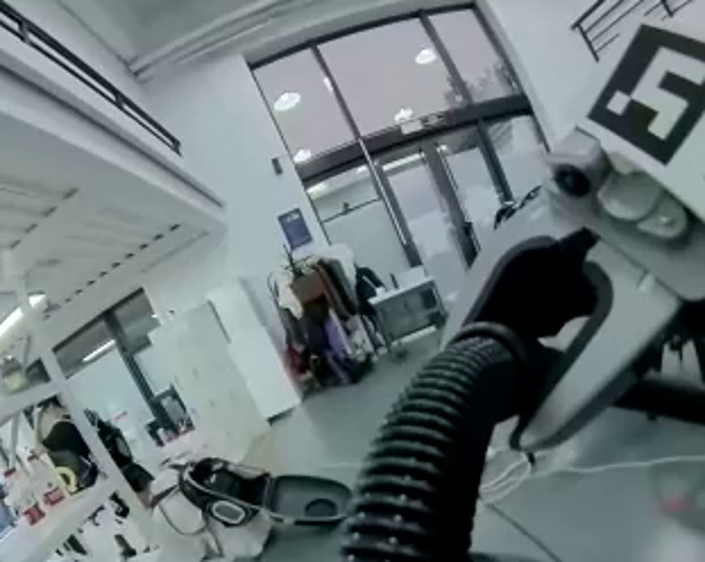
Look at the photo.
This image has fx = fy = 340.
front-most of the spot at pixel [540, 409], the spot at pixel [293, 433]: spot at pixel [540, 409]
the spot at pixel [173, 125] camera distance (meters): 4.48
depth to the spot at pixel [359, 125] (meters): 4.86
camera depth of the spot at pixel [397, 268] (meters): 4.73
